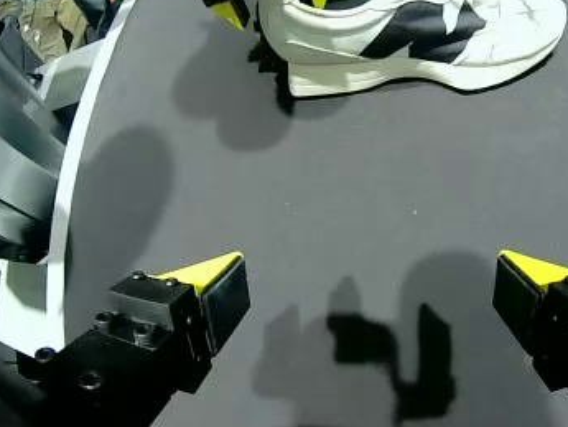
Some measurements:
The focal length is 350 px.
Input: Estimate depth: the spot at (x=442, y=226). Measure in inches. Round it. Format: JSON
Output: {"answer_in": 9}
Input: how far away is the shoe at (x=414, y=27) from the camera in this shot
Measure in inches. Round it. Format: JSON
Output: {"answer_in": 9}
Input: What's the z-distance of the spot at (x=542, y=190) from the camera in inches? Round it. Format: JSON
Output: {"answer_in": 9}
Input: Is the spot at (x=308, y=365) less than 4 inches from the camera? Format: JSON
Output: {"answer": false}
Input: Depth estimate for the spot at (x=409, y=356), please. Measure in inches. Round it. Format: JSON
Output: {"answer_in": 9}
Input: Depth estimate for the spot at (x=267, y=264), please. Measure in inches. Round it. Format: JSON
Output: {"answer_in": 11}
Input: The spot at (x=414, y=193) is how far from the camera in inches? Round it. Format: JSON
Output: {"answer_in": 10}
Input: Compute the depth of the spot at (x=384, y=287) in camera coordinates. Measure in inches. Round it. Format: JSON
Output: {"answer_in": 9}
